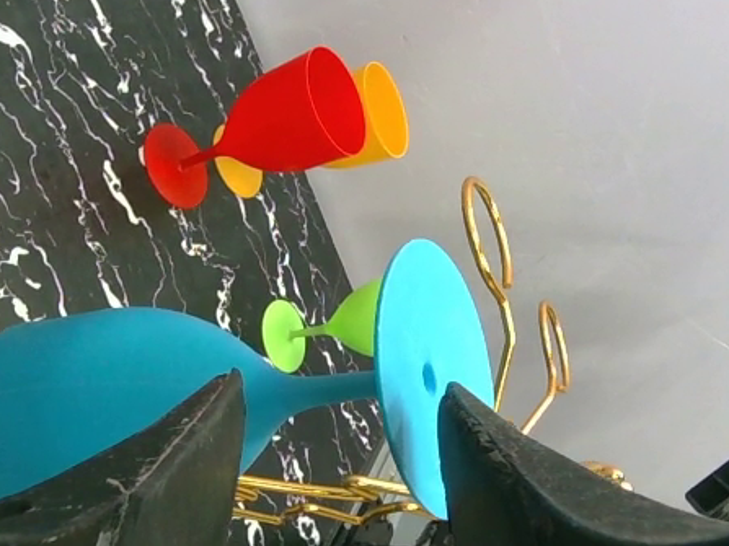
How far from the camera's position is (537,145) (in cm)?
69.2

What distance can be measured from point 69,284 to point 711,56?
58.5cm

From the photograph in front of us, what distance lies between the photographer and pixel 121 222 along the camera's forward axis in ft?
1.587

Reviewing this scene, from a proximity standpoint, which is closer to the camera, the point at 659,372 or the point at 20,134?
the point at 20,134

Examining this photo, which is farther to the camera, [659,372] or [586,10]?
[659,372]

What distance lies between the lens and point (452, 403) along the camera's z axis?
0.407ft

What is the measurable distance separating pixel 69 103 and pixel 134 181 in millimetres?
74

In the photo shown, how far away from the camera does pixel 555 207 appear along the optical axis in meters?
0.712

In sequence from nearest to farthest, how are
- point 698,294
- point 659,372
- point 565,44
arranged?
point 565,44 → point 698,294 → point 659,372

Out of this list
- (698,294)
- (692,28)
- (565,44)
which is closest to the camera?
(692,28)

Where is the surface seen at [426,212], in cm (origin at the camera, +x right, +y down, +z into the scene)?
(7.3, -7.1, 76.8)

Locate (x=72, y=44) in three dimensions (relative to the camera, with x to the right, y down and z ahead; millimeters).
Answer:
(-218, -170, 477)

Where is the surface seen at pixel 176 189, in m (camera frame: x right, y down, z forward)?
(-0.160, -0.070, 0.545)

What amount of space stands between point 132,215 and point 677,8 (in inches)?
20.24

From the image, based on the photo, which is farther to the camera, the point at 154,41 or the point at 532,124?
the point at 532,124

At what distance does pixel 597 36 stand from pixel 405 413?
23.03 inches

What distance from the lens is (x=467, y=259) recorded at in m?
0.774

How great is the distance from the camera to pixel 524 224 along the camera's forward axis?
2.403 ft

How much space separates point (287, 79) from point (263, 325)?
0.831ft

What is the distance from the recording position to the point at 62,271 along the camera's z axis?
42.6cm

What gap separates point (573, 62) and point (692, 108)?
12.0cm

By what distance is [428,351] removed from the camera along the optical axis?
0.170 metres

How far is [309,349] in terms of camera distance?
0.690 metres
